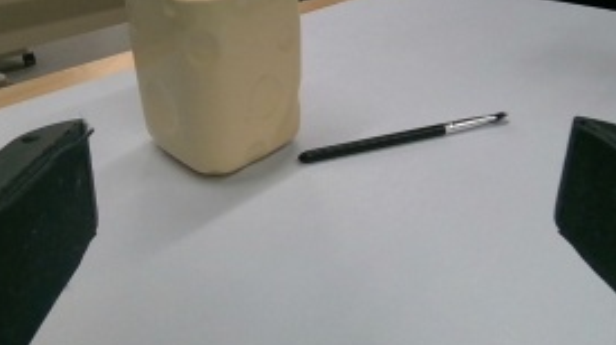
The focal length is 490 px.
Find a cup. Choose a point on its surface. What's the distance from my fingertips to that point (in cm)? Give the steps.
Where the fingertips would meet: pixel (313, 139), depth: about 11.4 cm
Cup: pixel (216, 63), depth: about 24.9 cm
Forward = object depth - fingertip depth = 24.9 - 11.4 = 13.5 cm
Right of the fingertips: about -3.8 cm
Down from the fingertips: about -3.0 cm
Total distance = sqrt(forward^2 + right^2 + down^2) = sqrt(13.5^2 + (-3.8)^2 + (-3.0)^2) = 14.3 cm
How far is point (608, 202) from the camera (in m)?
0.08
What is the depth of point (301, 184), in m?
0.28
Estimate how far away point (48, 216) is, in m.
0.07
